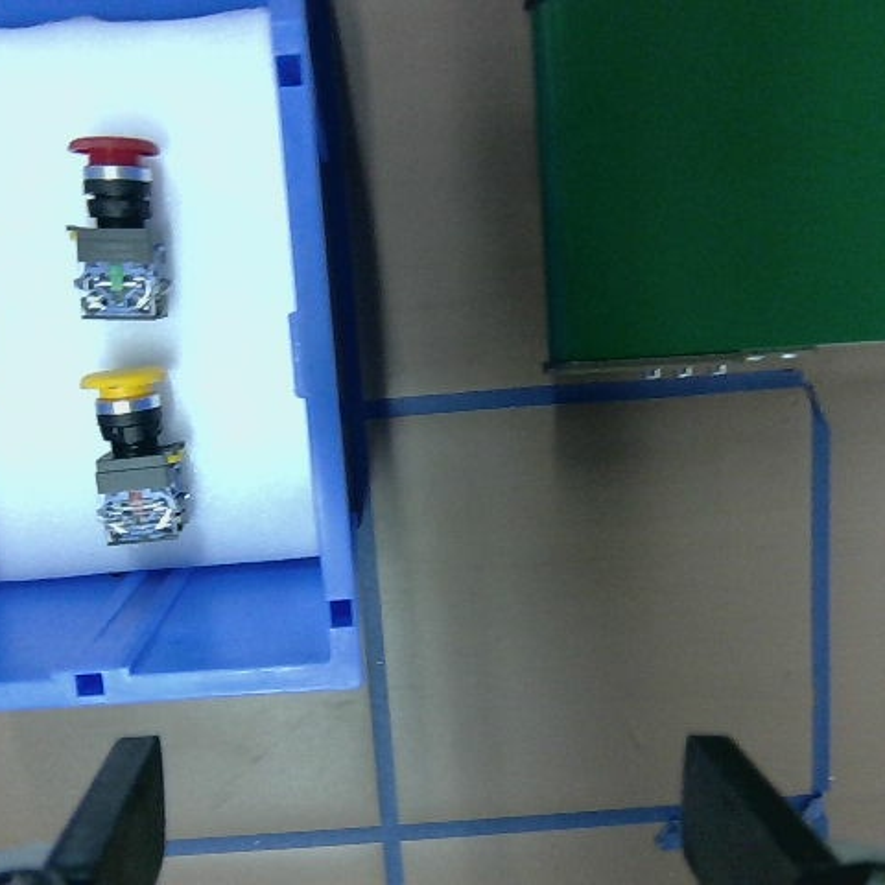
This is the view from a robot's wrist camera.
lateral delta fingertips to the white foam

Left: 7.0 in

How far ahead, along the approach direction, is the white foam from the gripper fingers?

9.7 in

